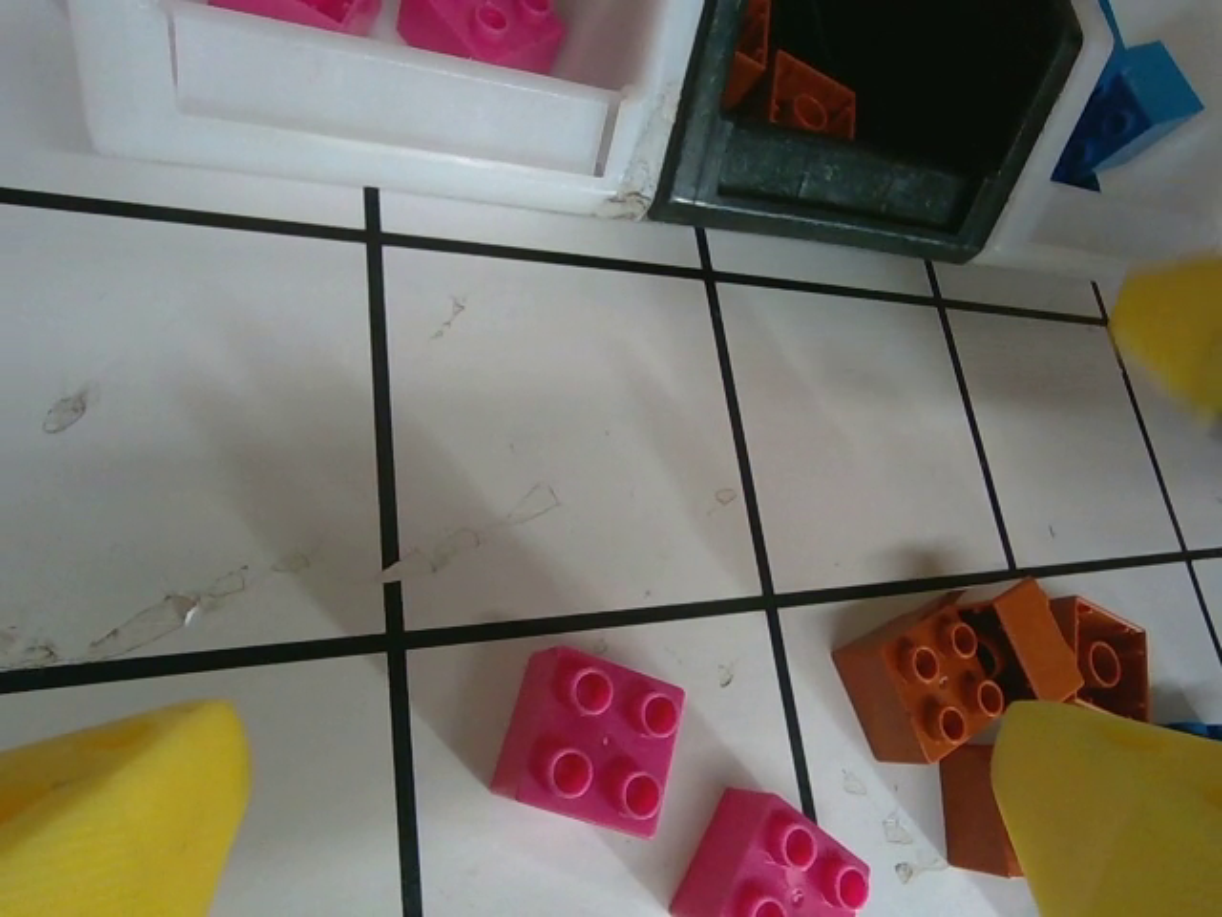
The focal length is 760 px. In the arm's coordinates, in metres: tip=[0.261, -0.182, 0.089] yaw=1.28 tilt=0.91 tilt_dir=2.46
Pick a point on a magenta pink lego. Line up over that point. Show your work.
Magenta pink lego: pixel (587, 749)
Going straight down, the gripper lands at: (453, 740)
Error right in the picture ≈ 0.022 m
Error up in the picture ≈ -0.002 m
Picture right, in the arm's axes = (cos(yaw), sin(yaw)) = (cos(1.28), sin(1.28)) = (0.287, 0.958)
Picture up, in the arm's axes = (-sin(yaw), cos(yaw)) = (-0.958, 0.287)
Move = error right × picture right + error up × picture up = 0.022 × (0.287, 0.958) + (-0.002) × (-0.958, 0.287) = (0.008, 0.021) m
New position = tip + move = (0.261, -0.182) + (0.008, 0.021) = (0.269, -0.161) m
Length of the move = √(0.008² + 0.021²) = 0.022 m
Lined up already (within 0.02 m)? 0.022 ≥ 0.02, so no
